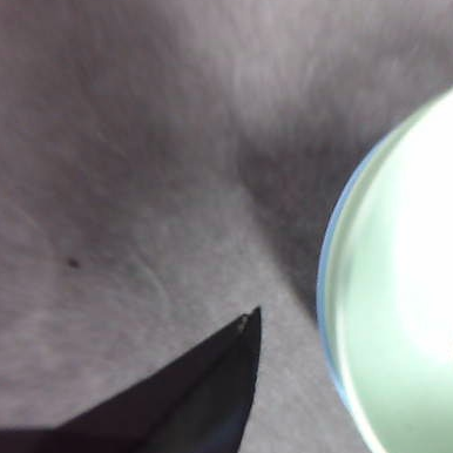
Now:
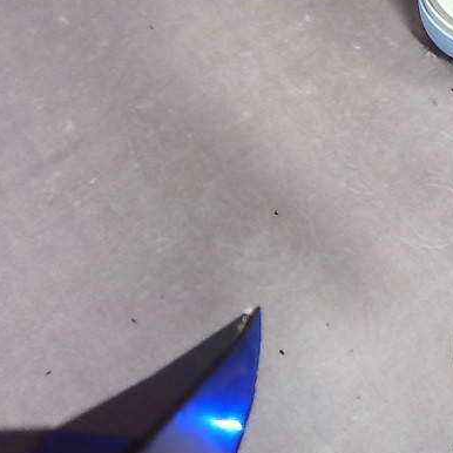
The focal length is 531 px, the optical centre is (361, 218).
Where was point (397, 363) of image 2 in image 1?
out of view
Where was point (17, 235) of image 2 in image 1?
out of view
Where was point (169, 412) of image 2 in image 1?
on the gripper
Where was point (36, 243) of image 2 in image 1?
out of view
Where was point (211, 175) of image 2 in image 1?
out of view
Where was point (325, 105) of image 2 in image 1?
out of view
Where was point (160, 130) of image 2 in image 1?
out of view
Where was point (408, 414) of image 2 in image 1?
out of view
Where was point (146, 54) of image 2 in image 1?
out of view
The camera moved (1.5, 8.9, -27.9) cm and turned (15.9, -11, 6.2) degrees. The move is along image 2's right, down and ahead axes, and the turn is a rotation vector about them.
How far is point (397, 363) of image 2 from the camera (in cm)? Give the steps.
In image 1: out of view, so can't triangulate
Depth: about 44.5 cm
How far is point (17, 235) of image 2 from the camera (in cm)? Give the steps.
In image 1: out of view, so can't triangulate
Depth: about 46.8 cm
